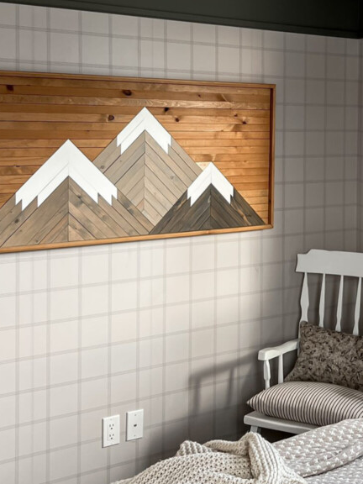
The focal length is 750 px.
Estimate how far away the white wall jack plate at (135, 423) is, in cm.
328.1
